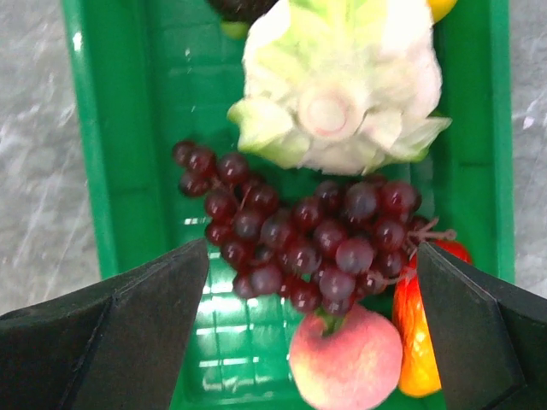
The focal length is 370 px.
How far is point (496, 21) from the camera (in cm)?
20.8
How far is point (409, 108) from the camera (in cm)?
19.6
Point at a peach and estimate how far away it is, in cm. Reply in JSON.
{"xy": [343, 362], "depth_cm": 22.0}
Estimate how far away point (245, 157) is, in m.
0.268
